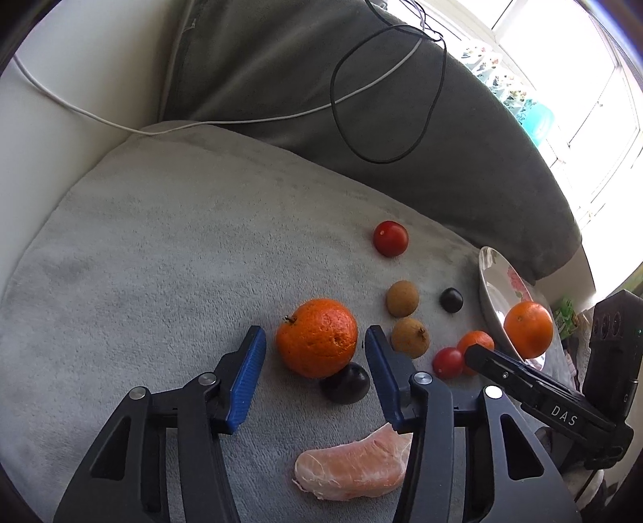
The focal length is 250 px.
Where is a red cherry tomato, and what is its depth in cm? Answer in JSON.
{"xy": [389, 237], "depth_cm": 19.9}
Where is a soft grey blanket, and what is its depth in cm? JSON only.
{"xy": [193, 237], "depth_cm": 13.7}
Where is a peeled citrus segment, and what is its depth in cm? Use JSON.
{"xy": [369, 467], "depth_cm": 8.3}
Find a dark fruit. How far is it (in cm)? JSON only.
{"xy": [452, 300], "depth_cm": 19.7}
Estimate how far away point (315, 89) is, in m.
0.203
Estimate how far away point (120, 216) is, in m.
0.119
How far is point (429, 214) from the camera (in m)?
0.328
